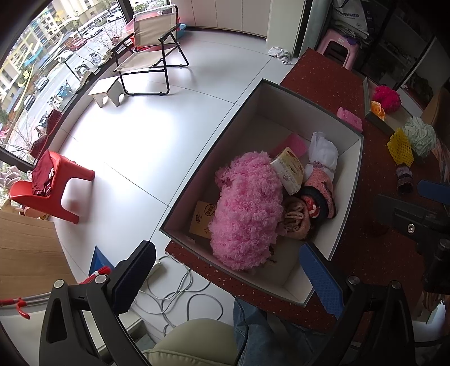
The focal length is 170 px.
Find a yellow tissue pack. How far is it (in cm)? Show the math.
Pixel: (289, 170)
Endpoints: (279, 153), (300, 188)
Span in the image = √((300 - 279)² + (188 - 153)²) = 41 px
Physical span ≈ 5.4 cm
Distance from the camera = focal length × physical span / span in the image = 170 × 5.4 / 41 = 22.4 cm
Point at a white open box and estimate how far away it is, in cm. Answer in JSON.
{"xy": [306, 112], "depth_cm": 25.5}
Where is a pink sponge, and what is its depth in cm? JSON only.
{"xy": [292, 142], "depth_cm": 29.4}
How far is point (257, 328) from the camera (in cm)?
33.9
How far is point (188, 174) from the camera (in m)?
0.90
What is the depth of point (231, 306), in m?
0.72
